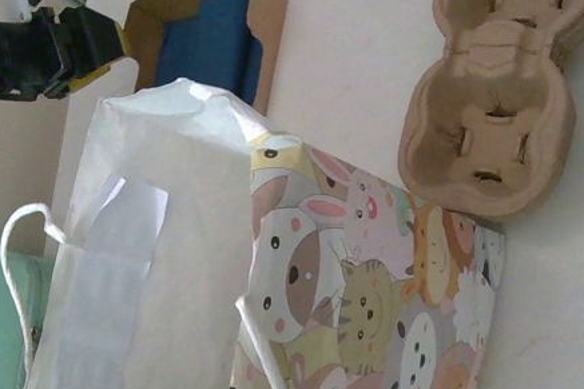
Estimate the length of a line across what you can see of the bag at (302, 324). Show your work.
Physical size ≈ 26.3 cm
Edges: (46, 324), (488, 324)
Size in pixels = 488 − 46 = 442 px
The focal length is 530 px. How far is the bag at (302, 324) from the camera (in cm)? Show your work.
Distance = focal length × physical size ÷ size in pixels = 530 × 26.3 ÷ 442 = 31.5 cm
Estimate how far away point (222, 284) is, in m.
0.33
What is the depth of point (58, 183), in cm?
78.4
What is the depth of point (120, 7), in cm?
75.6
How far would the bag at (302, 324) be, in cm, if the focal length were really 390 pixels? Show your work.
Distance = focal length × physical size ÷ size in pixels = 390 × 26.3 ÷ 442 = 23.2 cm
